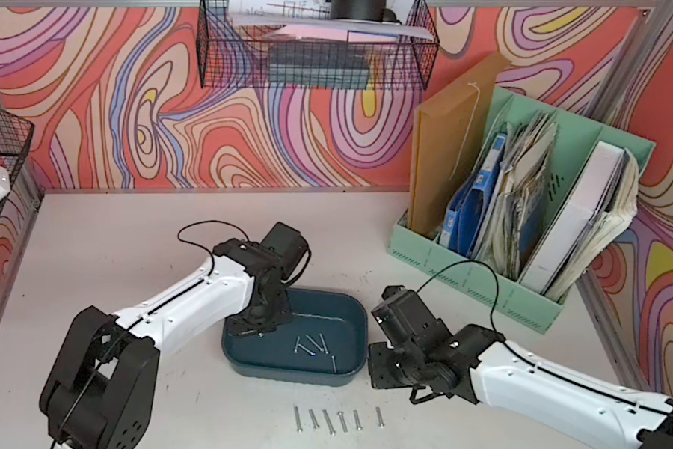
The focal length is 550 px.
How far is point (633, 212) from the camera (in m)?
0.84
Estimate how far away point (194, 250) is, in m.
0.70
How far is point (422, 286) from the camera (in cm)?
80.1
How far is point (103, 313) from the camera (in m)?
0.53
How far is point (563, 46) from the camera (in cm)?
101.0
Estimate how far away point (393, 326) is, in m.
0.70
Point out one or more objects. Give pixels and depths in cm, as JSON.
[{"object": "stack of papers in organizer", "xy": [528, 140], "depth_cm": 95.1}, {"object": "white binder", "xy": [597, 182], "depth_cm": 87.3}, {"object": "blue folder", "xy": [464, 219], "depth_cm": 99.6}, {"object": "green file organizer box", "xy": [520, 203], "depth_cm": 91.2}, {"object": "brown cardboard folder", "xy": [446, 128], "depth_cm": 89.0}]
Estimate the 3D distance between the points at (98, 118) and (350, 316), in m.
0.64
